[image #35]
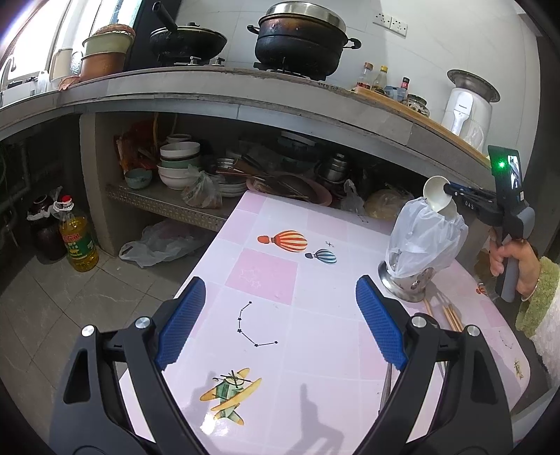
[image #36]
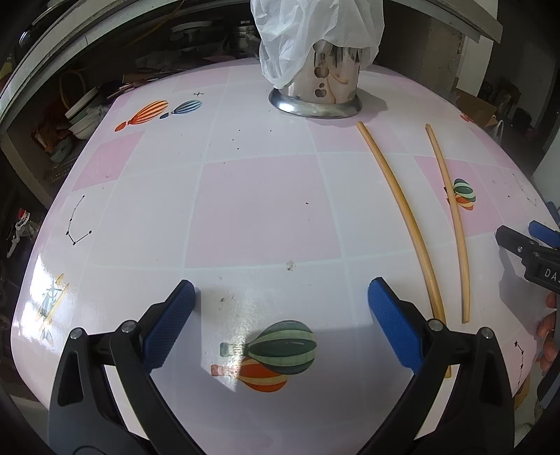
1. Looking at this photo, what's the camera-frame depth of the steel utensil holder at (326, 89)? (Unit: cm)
19.4cm
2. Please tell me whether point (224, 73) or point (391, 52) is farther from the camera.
Point (391, 52)
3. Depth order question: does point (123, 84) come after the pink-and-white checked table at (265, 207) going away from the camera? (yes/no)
Yes
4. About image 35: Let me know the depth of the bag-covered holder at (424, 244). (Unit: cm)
28.3cm
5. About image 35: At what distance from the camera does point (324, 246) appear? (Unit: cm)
42.3cm
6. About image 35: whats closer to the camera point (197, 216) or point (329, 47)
Point (329, 47)
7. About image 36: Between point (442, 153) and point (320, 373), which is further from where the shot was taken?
Point (442, 153)
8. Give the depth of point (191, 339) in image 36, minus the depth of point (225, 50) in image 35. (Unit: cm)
-66.0cm
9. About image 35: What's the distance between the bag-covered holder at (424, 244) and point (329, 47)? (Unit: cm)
57.0cm
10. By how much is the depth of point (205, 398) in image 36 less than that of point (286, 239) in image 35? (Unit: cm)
33.2cm
